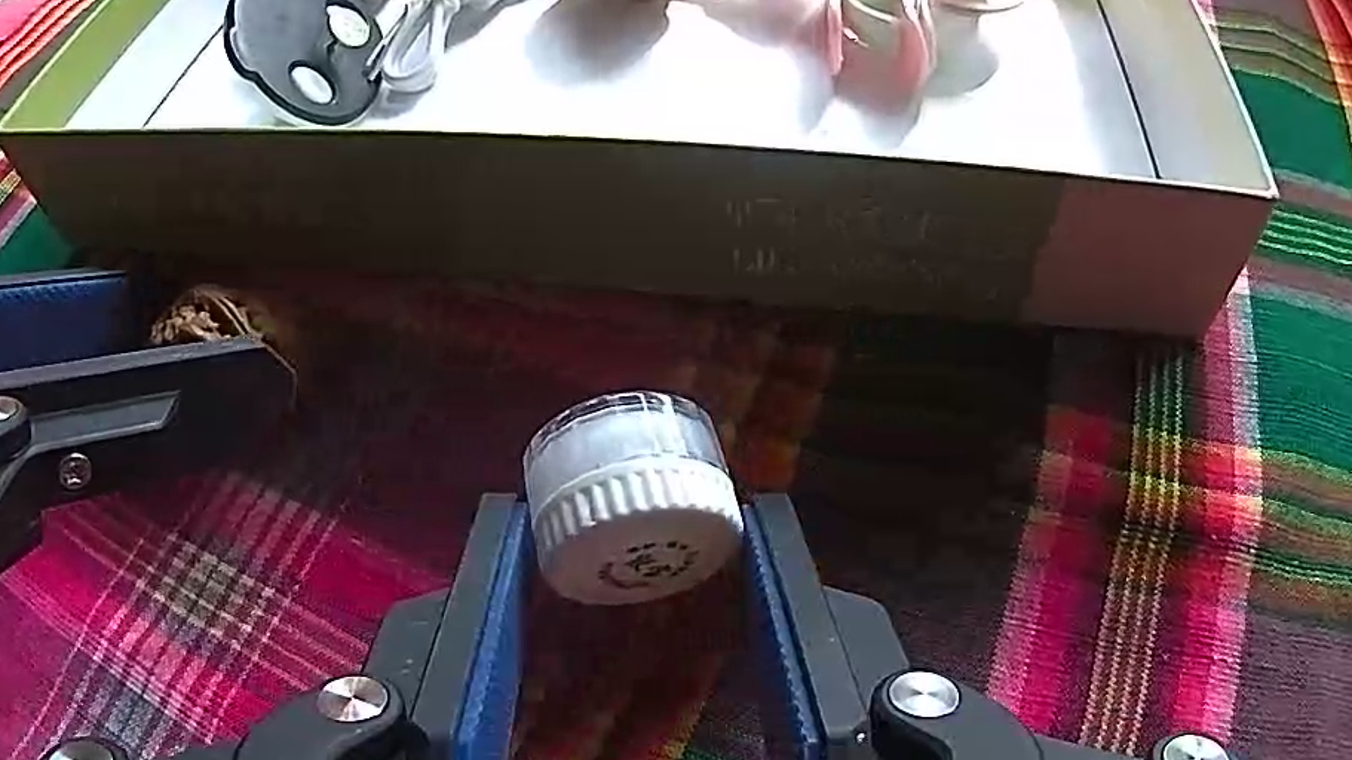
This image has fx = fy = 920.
1. What's the grasp width for the small white cap at pixel x=627, y=481?
25 millimeters.
2. I'd like to know which is nearer the camera: the shallow box at pixel x=684, y=147 or the small white cap at pixel x=627, y=481.
The small white cap.
